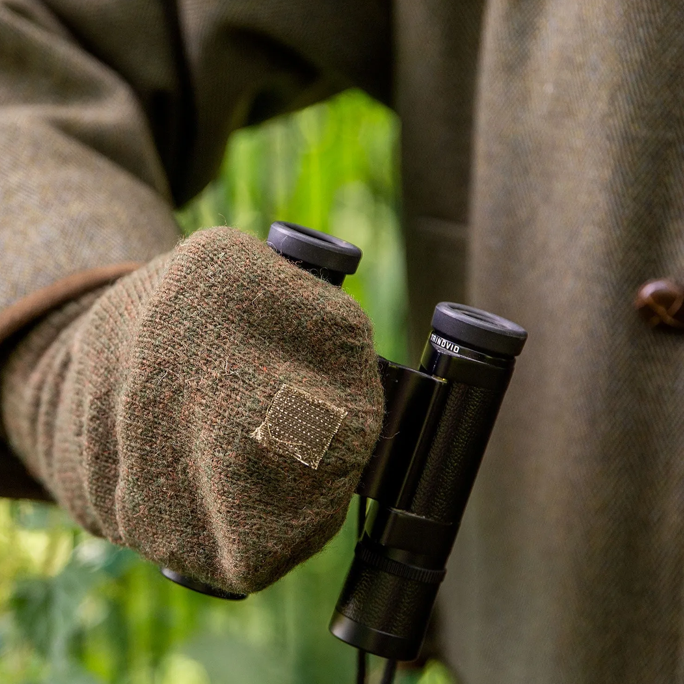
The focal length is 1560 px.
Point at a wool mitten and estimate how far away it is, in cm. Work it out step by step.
Location: (201, 410)
Endpoints: (4, 404), (381, 413)
Size in pixels = sqrt((381 - 4)^2 + (413 - 404)^2) = 377 px
Actual size ≈ 11.2 cm
Depth = focal length * actual size / size in pixels = 1560 * 11.2 / 377 = 46.3 cm
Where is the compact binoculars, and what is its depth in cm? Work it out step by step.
Location: (410, 458)
Endpoints: (391, 656), (440, 305)
Size in pixels = sqrt((440 - 391)^2 + (656 - 305)^2) = 354 px
Actual size ≈ 11.1 cm
Depth = focal length * actual size / size in pixels = 1560 * 11.1 / 354 = 48.9 cm
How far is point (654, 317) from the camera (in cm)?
55.4
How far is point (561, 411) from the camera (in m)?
0.59
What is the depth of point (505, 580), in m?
0.65
